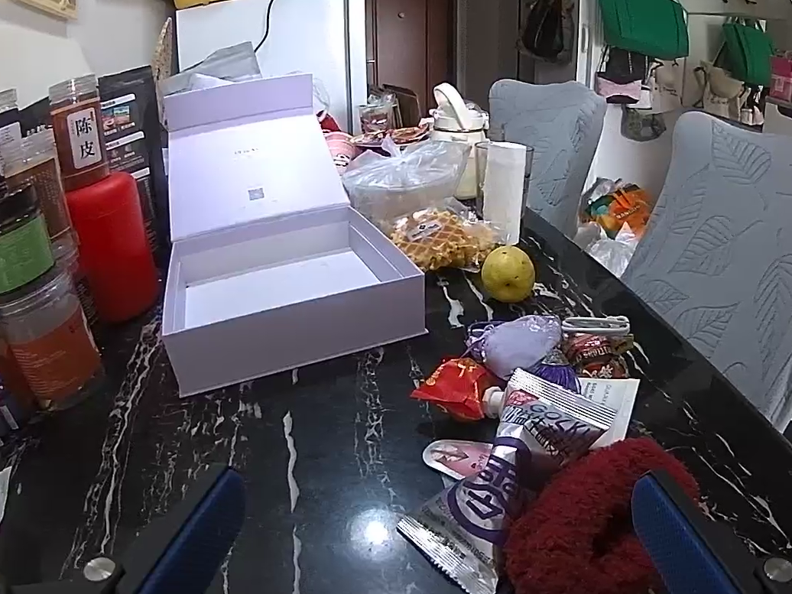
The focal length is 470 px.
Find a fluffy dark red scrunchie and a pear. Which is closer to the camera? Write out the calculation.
Fluffy dark red scrunchie: pixel (579, 530), depth ≈ 18.9 cm
Pear: pixel (507, 272), depth ≈ 43.5 cm
Compare the depths: 18.9 < 43.5
Closer to the camera: fluffy dark red scrunchie
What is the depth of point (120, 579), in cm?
6.1
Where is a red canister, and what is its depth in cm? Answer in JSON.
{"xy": [105, 244], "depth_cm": 38.9}
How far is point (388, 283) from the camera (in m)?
0.379
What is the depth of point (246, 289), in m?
0.485
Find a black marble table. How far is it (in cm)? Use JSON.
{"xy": [300, 427], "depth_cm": 31.8}
